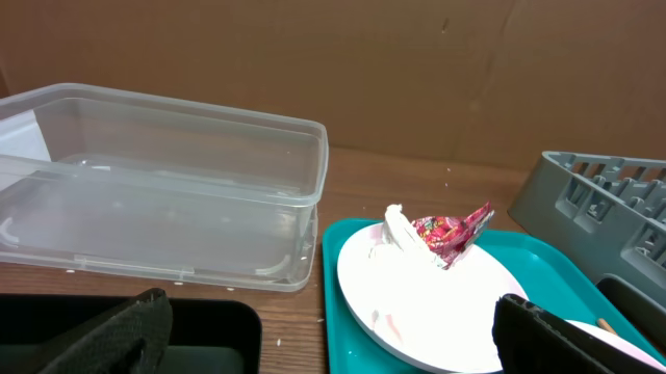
Q1. How far is the plate located at <438, 301> from the end effector fingertips?
1) 12.0 centimetres
2) 26.3 centimetres
A1. 2) 26.3 centimetres

Q2. Which way should I jog the tool to line it up with the teal tray located at <558, 287>, left or right?
1) left
2) right
A2. 2) right

Q3. Quick check: fingertips to the teal tray located at <558, 287>, along the approach axis, how far?
1) 22.1 centimetres
2) 31.4 centimetres
A3. 1) 22.1 centimetres

